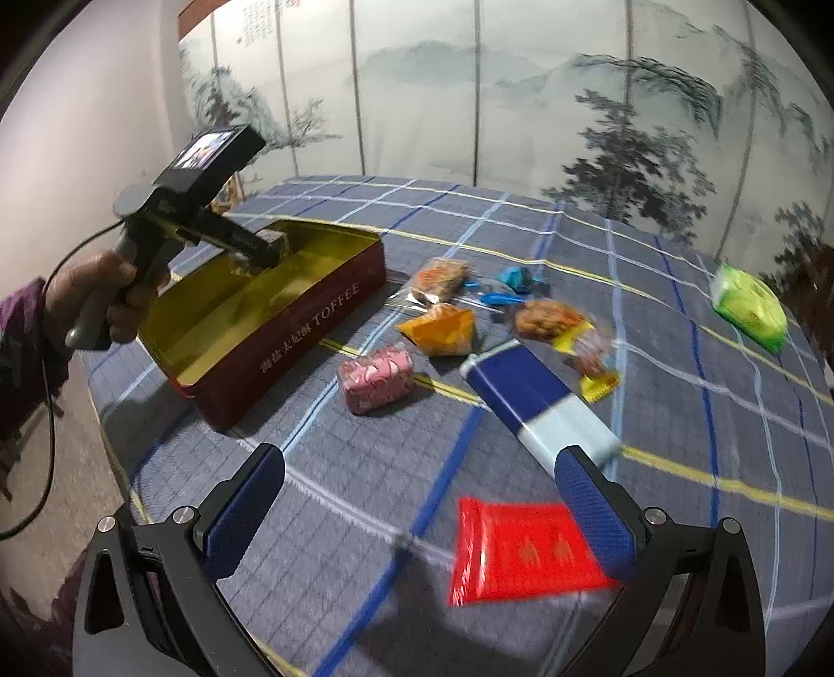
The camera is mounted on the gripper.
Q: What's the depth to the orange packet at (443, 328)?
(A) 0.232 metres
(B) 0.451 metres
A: A
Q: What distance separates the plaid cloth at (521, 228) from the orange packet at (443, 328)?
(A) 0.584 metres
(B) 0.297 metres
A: B
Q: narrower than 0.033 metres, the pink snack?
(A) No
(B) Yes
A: A
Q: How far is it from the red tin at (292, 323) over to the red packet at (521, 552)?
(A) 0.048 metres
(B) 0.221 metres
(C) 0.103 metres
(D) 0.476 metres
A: B
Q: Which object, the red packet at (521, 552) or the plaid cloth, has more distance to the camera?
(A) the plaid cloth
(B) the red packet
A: A
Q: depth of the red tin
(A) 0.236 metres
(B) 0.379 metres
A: A
